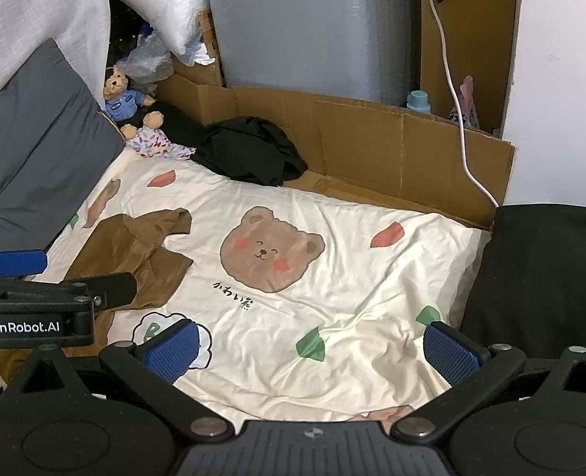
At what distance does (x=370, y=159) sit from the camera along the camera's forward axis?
2.547 ft

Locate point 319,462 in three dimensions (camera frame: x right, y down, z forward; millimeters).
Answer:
(4, 36, 48)

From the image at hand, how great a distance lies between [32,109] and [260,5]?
2.125 feet

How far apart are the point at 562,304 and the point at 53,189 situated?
1144mm

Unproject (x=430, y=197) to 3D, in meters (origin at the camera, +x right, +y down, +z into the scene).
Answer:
(0.300, -0.089, 0.727)

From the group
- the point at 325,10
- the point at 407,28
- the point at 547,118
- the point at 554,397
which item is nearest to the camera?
the point at 554,397

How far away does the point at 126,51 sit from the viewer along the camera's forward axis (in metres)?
1.009

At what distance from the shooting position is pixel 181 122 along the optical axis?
1061 mm

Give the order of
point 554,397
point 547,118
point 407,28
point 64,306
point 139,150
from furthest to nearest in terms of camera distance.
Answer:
point 139,150 → point 407,28 → point 547,118 → point 64,306 → point 554,397

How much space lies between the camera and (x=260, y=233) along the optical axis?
29.75 inches

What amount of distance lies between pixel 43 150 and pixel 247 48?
61.0cm

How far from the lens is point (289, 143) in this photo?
912 mm

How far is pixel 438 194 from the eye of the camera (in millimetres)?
710

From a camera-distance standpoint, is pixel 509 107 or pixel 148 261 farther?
pixel 148 261

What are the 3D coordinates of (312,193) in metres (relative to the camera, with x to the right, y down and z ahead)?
(0.044, -0.103, 0.821)

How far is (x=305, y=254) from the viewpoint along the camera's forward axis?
27.35 inches

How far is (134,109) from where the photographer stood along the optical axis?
1020 millimetres

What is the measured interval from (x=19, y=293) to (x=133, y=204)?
31.61 inches

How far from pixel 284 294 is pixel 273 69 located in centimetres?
57.4

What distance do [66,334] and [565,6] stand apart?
0.666 metres

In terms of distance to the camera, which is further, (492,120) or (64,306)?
(492,120)

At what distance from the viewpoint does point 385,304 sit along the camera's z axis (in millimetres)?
582

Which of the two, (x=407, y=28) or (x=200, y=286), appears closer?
(x=200, y=286)
